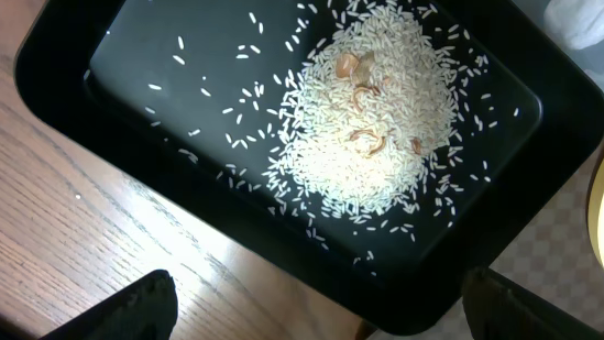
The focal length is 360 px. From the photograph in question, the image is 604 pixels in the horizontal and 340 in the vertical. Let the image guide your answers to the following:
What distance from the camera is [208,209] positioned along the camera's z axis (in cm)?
21.0

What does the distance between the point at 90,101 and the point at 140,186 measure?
59 mm

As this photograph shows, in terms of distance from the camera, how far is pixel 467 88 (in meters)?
0.222

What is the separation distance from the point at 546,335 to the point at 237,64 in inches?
7.67

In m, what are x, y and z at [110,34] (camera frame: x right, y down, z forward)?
(-0.109, -0.077, 0.206)

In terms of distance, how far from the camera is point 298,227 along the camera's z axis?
0.245 metres

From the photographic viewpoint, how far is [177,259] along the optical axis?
0.824ft

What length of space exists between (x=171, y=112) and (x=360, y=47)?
0.396ft

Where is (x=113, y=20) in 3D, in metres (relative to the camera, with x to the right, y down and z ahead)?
(-0.107, -0.085, 0.204)

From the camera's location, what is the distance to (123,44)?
0.208 m

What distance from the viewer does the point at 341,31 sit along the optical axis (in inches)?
8.23

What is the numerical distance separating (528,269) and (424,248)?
86 mm

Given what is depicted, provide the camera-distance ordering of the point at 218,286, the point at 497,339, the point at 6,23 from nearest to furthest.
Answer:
the point at 497,339 < the point at 6,23 < the point at 218,286

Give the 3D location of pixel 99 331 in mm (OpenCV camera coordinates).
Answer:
(-38, 30, 69)

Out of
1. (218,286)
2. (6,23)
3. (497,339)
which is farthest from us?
(218,286)

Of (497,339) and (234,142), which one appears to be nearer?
(497,339)

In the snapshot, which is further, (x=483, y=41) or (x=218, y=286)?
(x=218, y=286)

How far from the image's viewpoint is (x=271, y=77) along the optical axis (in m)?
0.216

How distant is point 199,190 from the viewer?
0.221 meters

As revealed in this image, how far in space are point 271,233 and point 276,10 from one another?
0.136 meters

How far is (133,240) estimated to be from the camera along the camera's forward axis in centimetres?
24.6

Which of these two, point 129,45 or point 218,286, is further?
point 218,286

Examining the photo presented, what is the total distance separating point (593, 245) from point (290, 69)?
0.248 m
